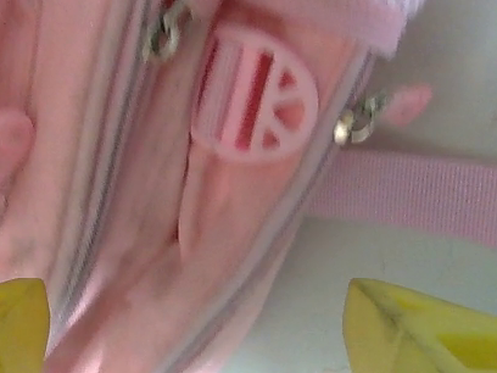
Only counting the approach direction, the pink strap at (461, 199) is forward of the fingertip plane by 0.06 m.
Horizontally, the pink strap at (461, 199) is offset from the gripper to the right.
